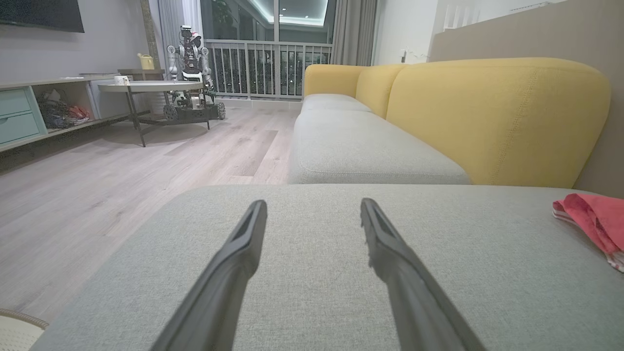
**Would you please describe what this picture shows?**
Two gripper fingers reach over a light grey seat in a living room with a yellow-backed sofa, a wood-look floor, a low cabinet, a small table and a robot near a railing by the window.

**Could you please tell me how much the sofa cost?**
I'm afraid the photo can't tell me what the sofa cost.

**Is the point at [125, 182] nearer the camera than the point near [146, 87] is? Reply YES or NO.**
YES

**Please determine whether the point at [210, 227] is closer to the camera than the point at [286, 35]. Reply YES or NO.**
YES

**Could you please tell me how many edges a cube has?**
Twelve edges

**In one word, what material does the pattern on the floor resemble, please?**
Wood

